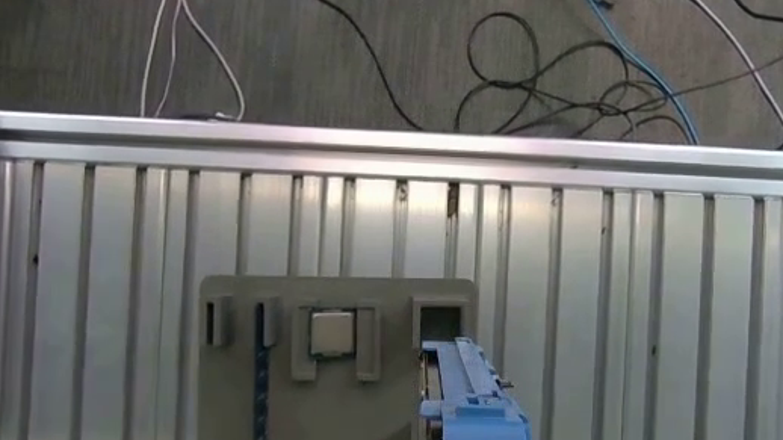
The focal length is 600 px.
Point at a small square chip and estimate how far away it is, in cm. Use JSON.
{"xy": [330, 331], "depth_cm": 44.0}
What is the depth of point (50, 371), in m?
0.45
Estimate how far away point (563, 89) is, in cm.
132.1
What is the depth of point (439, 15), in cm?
131.8
